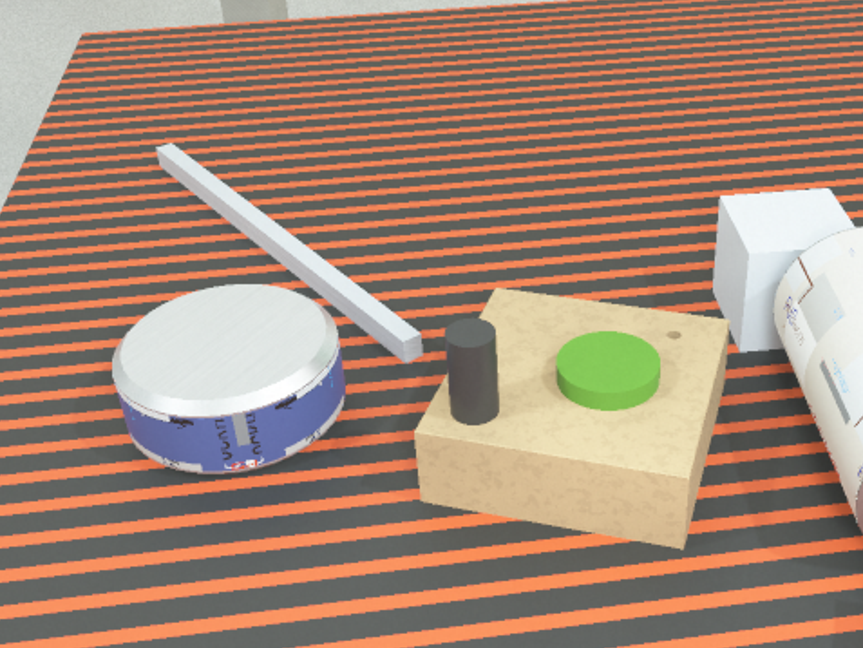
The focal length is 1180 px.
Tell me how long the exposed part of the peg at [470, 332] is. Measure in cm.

3.3 cm

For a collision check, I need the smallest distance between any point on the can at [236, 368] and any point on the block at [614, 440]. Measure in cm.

4.6 cm

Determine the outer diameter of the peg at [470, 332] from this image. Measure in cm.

1.7 cm

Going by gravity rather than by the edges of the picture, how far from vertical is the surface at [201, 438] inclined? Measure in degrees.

0 degrees

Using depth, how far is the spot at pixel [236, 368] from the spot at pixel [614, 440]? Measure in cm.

14.4 cm

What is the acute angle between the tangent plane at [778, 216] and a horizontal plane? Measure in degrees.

0 degrees

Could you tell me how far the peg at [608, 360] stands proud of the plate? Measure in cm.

0.8 cm

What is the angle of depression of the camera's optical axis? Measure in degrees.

34 degrees

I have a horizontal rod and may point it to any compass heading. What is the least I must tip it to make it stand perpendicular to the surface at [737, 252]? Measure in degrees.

1 degree

